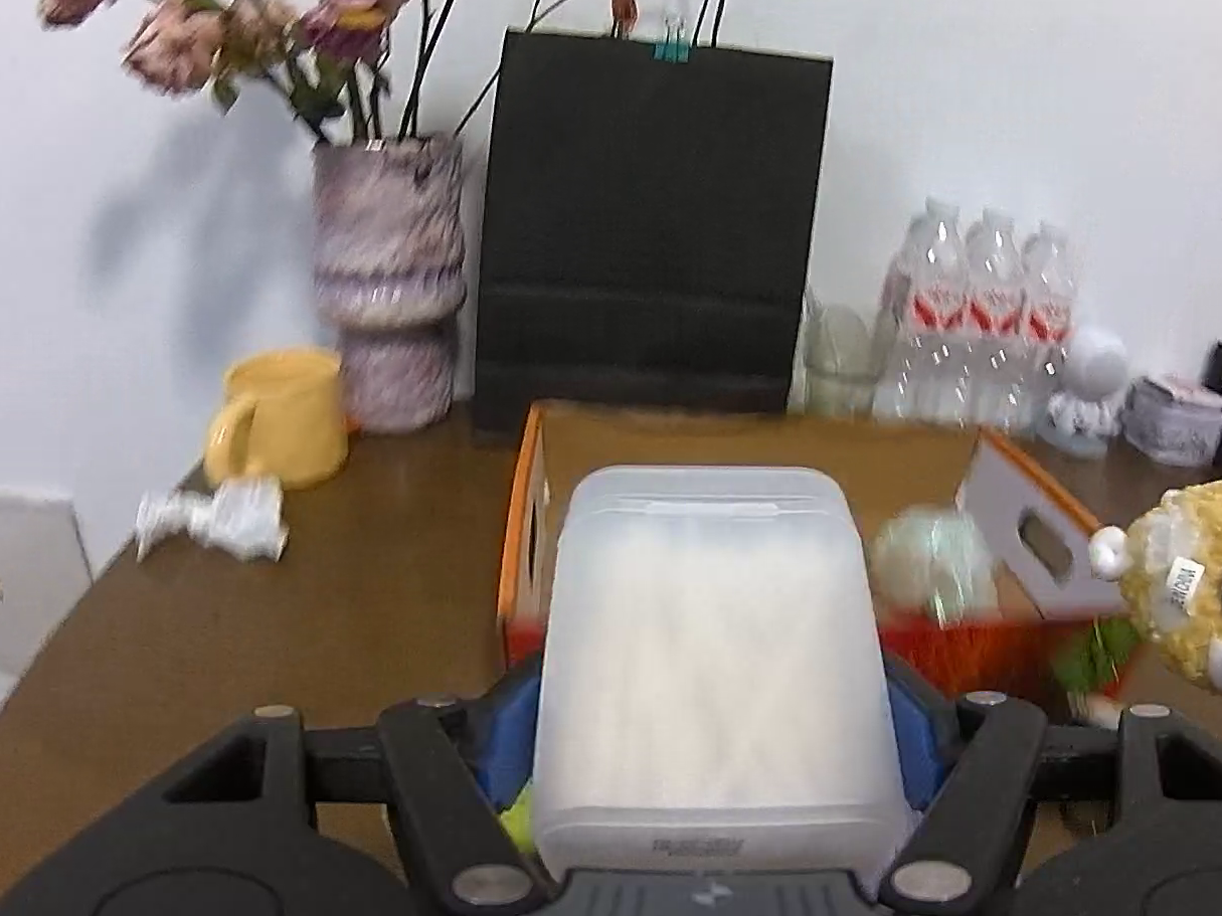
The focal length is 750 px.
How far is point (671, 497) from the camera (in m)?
0.14
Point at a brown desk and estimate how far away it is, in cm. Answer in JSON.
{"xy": [246, 612], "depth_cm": 36.5}
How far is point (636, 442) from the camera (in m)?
0.50
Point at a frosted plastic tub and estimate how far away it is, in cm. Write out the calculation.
Position in the image: (709, 663)
Opposite edges: (543, 667), (886, 680)
Size in pixels = √((886 - 543)² + (680 - 667)²) = 343 px
Real size ≈ 5.6 cm
Distance = focal length × real size / size in pixels = 750 × 5.6 / 343 = 12.2 cm
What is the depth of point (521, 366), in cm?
58.0
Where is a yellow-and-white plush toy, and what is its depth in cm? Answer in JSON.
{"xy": [1195, 548], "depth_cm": 21.4}
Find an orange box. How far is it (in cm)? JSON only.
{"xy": [518, 552], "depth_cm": 33.1}
